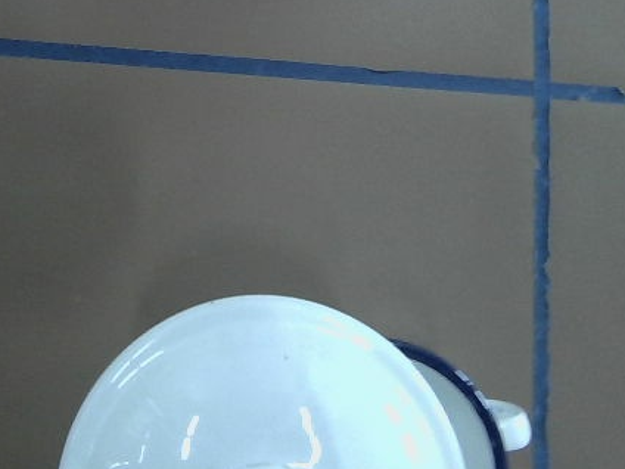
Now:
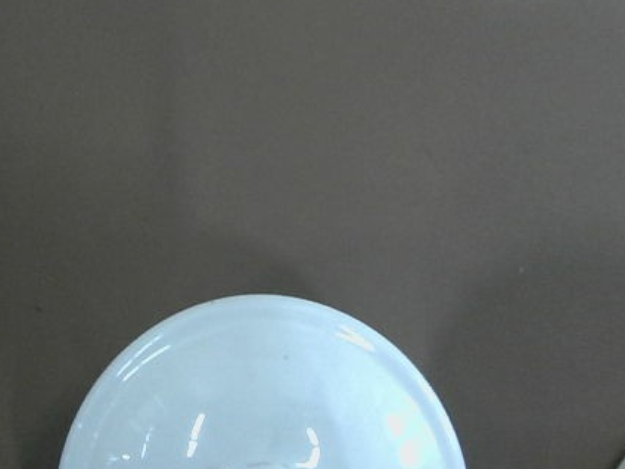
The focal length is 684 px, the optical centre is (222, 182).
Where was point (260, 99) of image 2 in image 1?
[27, 151]
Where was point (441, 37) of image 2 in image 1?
[140, 109]
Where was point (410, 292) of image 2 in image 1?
[120, 266]
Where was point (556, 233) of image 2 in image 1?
[209, 227]
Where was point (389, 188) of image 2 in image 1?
[108, 203]
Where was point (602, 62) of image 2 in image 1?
[240, 122]
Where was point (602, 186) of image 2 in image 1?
[238, 198]
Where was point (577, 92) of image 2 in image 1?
[224, 141]
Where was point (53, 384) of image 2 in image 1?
out of view
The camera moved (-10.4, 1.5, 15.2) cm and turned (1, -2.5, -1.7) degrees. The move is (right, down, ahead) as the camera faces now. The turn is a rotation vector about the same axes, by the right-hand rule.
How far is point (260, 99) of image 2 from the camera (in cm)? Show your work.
In image 1: (27, 151)
Lens distortion: small
Without the rotation = (27, 151) rotated by (-1, 2.5, 1.7) degrees = (60, 158)
Parallax in x = 60 - 260 = -200 px
Pixels from centre = 60 - 222 = -162 px
Depth = (focal length * move right - pixels from centre * move ahead) / parallax = (684 * (-10.4) - (-162) * 15.2) / (-200) = (-7113.6 - (-2462.4)) / (-200) = -4651.2 / (-200) = 23.3 cm
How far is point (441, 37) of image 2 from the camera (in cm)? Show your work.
In image 1: (140, 109)
Lens distortion: small
Without the rotation = (140, 109) rotated by (-1, 2.5, 1.7) degrees = (172, 119)
Parallax in x = 172 - 441 = -269 px
Pixels from centre = 172 - 222 = -50 px
Depth = (focal length * move right - pixels from centre * move ahead) / parallax = (684 * (-10.4) - (-50) * 15.2) / (-269) = (-7113.6 - (-760)) / (-269) = -6353.6 / (-269) = 23.6 cm
